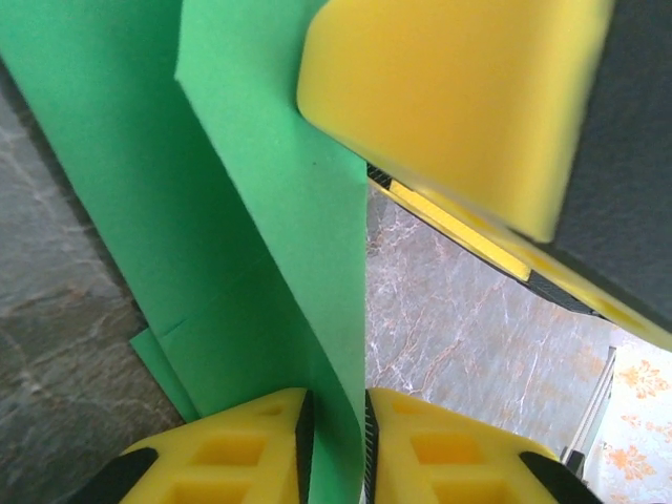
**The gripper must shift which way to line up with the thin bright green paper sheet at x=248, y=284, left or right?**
left

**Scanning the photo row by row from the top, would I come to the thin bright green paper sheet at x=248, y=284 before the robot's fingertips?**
yes

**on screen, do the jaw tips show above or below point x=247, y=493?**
above

